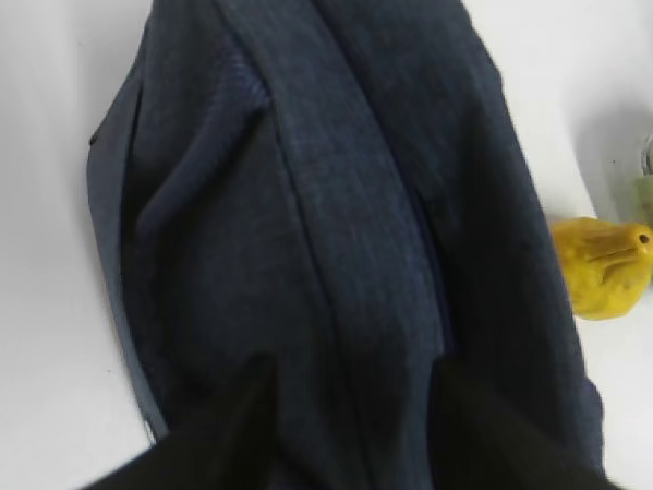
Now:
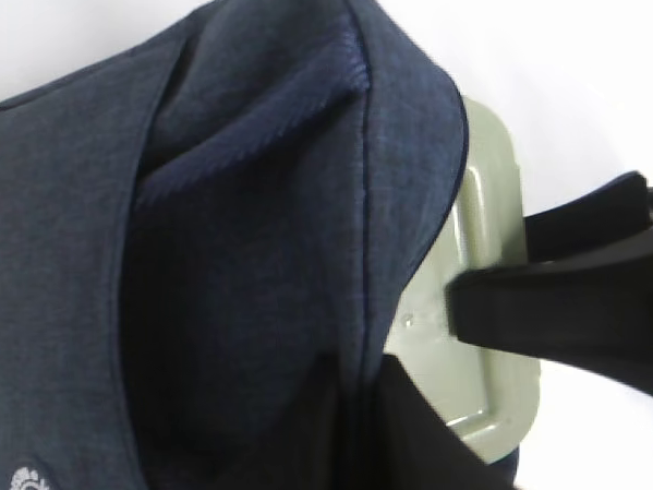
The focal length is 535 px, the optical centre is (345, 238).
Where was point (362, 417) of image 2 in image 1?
on the gripper
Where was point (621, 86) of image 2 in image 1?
out of view
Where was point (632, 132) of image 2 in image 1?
out of view
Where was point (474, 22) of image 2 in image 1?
out of view
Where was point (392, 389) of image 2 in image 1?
on the gripper
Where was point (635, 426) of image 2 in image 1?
out of view
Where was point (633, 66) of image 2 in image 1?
out of view
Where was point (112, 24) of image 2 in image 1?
out of view
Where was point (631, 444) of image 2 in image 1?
out of view
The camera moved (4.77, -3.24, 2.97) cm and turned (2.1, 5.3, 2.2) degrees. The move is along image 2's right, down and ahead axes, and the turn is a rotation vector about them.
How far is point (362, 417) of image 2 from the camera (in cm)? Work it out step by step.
Match in image 1: it moves with the camera, so can't triangulate
Depth by eye ~ 9.5 cm
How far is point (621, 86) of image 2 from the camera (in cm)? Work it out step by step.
Match in image 1: out of view, so can't triangulate
Depth by eye ~ 53.1 cm
